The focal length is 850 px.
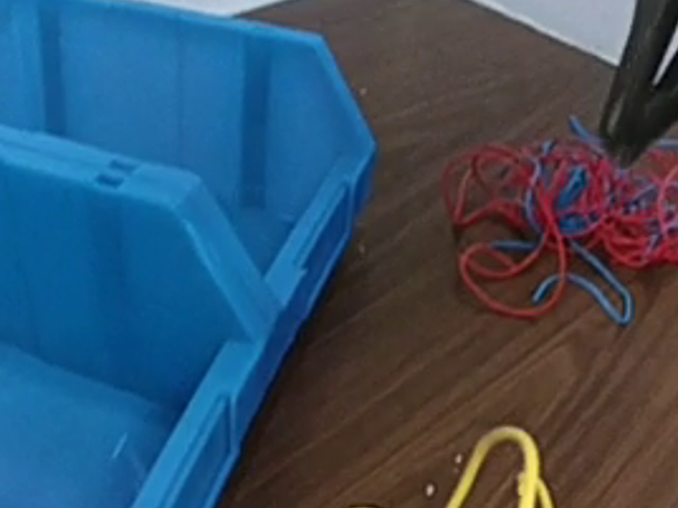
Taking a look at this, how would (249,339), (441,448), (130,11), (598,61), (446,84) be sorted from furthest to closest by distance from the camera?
(598,61) > (446,84) > (130,11) > (441,448) > (249,339)

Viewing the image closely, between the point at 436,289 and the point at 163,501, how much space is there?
0.718ft

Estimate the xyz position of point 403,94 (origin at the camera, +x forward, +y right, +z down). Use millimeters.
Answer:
(620, 47, -117)

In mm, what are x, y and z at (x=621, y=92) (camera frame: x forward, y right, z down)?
(215, 75, -43)

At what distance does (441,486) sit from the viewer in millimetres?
352

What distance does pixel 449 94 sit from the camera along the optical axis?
62.6cm

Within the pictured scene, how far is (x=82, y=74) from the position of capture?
479 mm

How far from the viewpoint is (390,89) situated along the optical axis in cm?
62.7

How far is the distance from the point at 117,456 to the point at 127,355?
4.3 cm

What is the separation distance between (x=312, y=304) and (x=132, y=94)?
0.161 m

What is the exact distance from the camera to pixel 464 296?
0.449 meters

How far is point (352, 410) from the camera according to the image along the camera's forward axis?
1.258 ft

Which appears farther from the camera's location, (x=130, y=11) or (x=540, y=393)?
(x=130, y=11)

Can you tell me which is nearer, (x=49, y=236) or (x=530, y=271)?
(x=49, y=236)

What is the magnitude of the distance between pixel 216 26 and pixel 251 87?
1.48 inches

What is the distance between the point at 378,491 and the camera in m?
0.349

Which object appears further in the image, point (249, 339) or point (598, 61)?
point (598, 61)

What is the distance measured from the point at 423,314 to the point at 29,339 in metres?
0.197

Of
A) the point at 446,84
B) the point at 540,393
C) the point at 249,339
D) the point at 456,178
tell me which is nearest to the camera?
the point at 249,339

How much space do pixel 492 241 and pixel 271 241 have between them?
12.6cm

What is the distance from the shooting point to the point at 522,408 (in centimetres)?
38.8

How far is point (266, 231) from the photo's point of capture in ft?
1.566

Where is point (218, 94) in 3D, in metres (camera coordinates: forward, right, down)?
(0.457, -0.066, -0.085)
